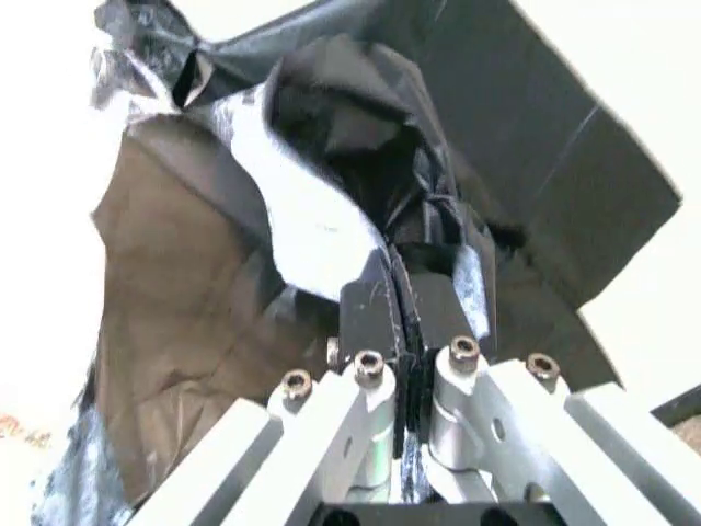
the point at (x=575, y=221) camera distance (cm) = 28.0
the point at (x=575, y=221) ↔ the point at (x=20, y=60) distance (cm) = 44.9
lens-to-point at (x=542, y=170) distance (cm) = 26.1
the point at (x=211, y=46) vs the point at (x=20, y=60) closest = point at (x=211, y=46)
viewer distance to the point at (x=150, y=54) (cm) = 23.8
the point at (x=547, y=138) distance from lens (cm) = 25.0
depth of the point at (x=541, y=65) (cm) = 22.7
